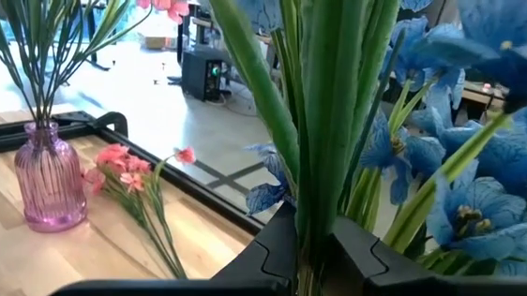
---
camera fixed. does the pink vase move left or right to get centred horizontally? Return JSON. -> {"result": "right"}
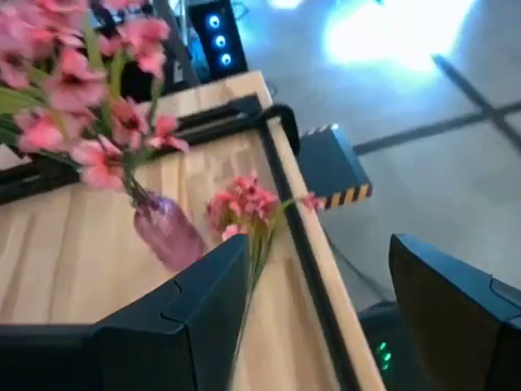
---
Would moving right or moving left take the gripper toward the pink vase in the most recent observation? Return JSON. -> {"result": "left"}
